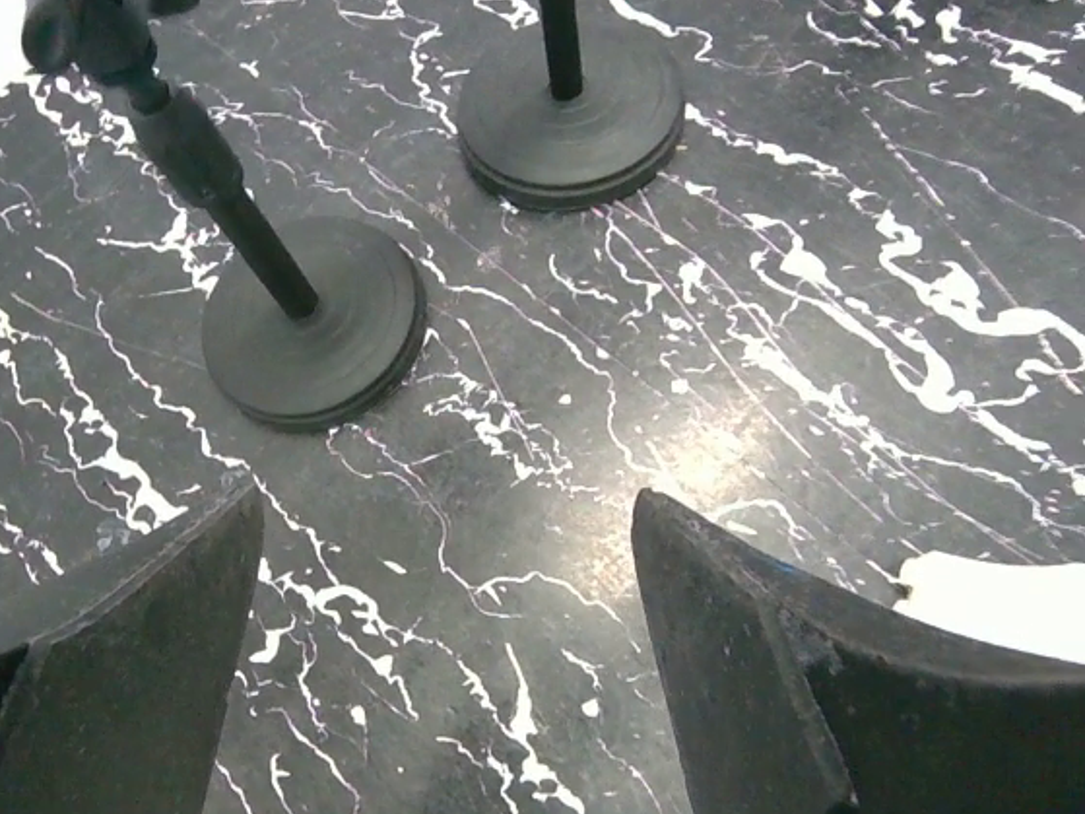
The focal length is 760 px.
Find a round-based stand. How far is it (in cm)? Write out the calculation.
Position in the image: (307, 373)
Edges: (217, 384), (413, 265)
Size in the image = √((413 - 217)² + (384 - 265)²) = 229 px
Actual size ≈ 10.7 cm
Distance from the camera = focal length × actual size / size in the image = 760 × 10.7 / 229 = 35.5 cm
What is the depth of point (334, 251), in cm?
36.6
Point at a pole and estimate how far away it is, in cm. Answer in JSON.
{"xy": [561, 8], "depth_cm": 32.3}
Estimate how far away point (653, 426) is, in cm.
32.1
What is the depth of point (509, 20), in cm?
42.3
